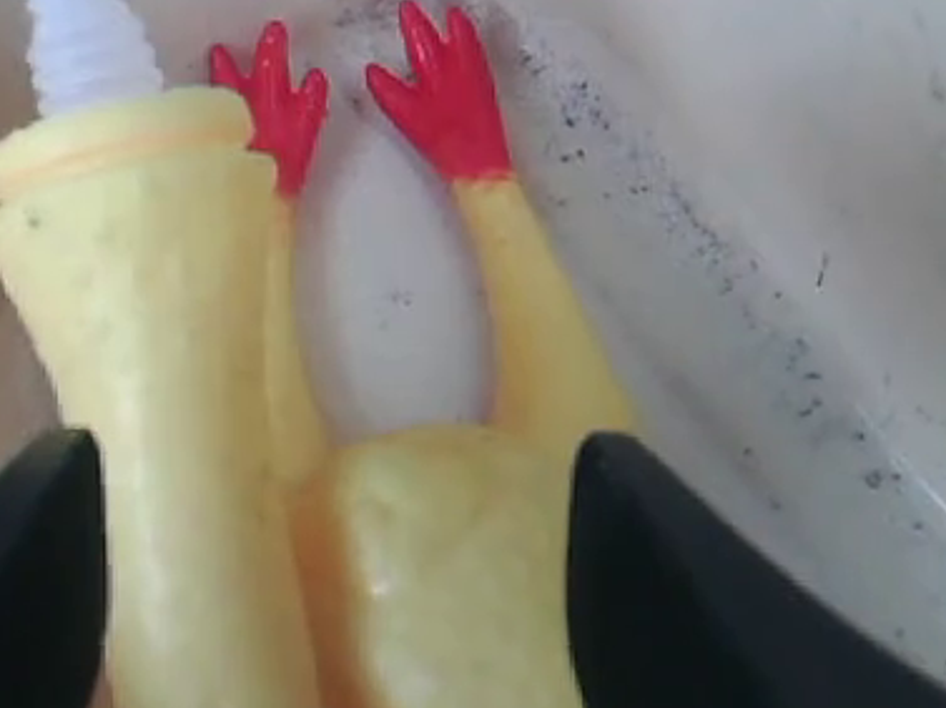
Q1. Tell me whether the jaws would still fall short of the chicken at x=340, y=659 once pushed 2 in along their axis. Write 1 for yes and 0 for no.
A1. 0

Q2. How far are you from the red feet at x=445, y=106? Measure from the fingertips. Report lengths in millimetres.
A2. 157

